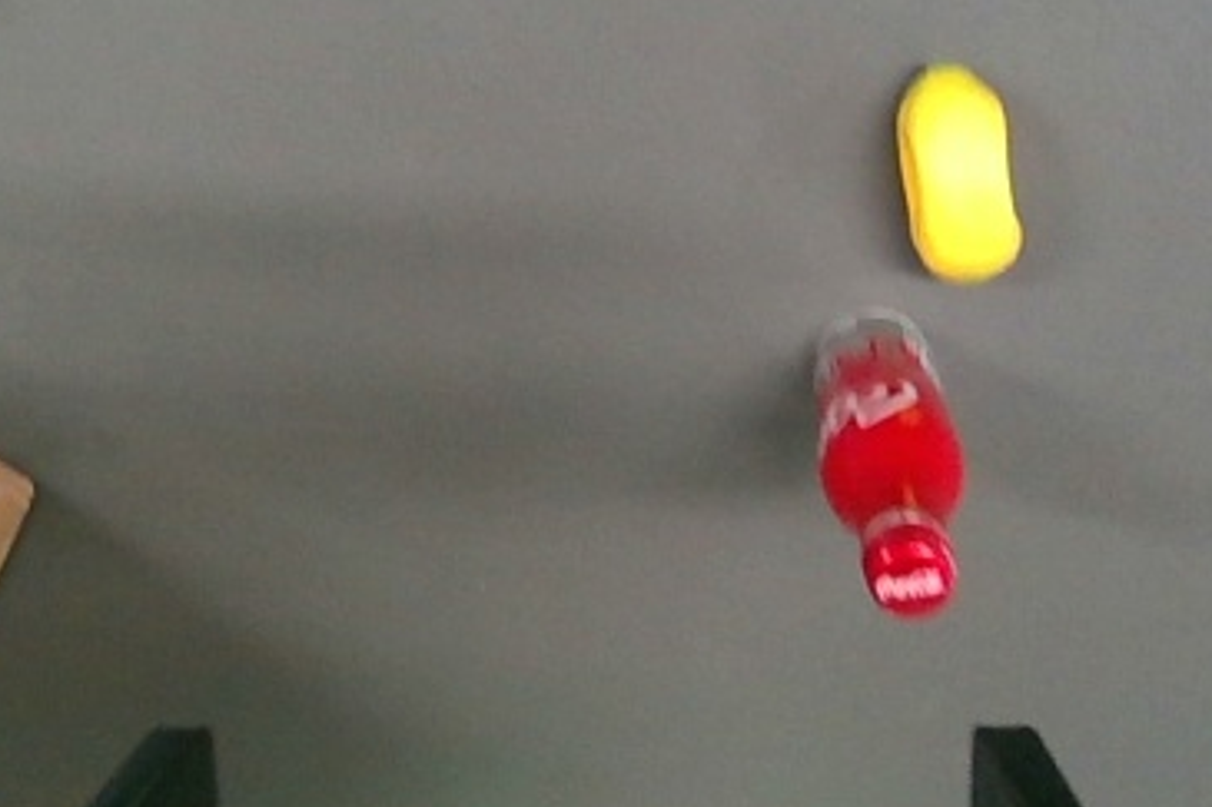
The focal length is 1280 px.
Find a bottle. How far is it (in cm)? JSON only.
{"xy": [891, 446], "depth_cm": 44.3}
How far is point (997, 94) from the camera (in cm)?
52.5
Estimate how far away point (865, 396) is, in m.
0.474
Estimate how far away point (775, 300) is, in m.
0.560
